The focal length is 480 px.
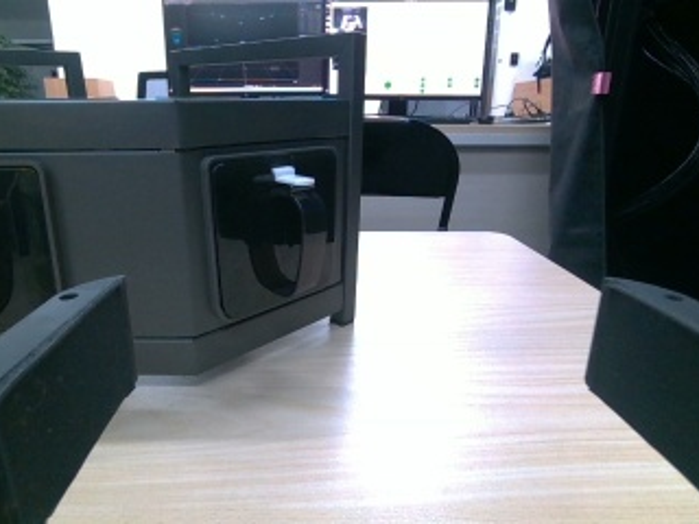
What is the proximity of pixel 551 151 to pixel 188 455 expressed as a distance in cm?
140.4

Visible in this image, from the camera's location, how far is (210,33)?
1751mm

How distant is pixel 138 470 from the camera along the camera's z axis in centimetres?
17.6

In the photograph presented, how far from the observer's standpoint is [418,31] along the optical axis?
1734mm

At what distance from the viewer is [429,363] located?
26.1 cm

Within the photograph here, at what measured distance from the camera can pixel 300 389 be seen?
0.768 feet

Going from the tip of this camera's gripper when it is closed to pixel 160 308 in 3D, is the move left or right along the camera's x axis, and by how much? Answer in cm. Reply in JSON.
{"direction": "left", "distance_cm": 9.3}

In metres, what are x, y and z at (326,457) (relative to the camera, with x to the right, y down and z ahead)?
(-0.009, 0.077, 0.188)

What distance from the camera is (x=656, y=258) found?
1.273 metres

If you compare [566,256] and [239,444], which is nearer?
[239,444]

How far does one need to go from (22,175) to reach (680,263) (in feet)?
4.654

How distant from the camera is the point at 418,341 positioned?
287mm

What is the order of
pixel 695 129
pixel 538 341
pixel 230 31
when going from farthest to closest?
1. pixel 230 31
2. pixel 695 129
3. pixel 538 341

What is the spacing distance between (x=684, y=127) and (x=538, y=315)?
3.782ft

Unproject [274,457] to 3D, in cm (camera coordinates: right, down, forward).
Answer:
(-3.0, 7.7, 18.7)

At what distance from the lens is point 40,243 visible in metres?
0.213

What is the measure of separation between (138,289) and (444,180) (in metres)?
0.922

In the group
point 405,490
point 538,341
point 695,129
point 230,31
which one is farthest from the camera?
point 230,31

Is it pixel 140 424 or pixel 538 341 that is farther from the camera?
pixel 538 341

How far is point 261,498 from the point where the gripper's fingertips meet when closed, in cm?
9.9

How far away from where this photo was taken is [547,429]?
211mm

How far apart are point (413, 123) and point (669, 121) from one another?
0.679 m

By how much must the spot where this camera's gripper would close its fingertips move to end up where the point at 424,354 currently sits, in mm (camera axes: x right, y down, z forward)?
(41, 46, 159)

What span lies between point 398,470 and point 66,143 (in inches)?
7.76

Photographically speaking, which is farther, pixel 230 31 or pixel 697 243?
pixel 230 31

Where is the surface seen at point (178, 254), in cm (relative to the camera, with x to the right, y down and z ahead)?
(-8.1, -0.4, 21.9)

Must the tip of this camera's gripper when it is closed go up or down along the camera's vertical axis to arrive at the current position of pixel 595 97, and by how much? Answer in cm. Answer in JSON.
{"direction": "up", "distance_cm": 42.5}
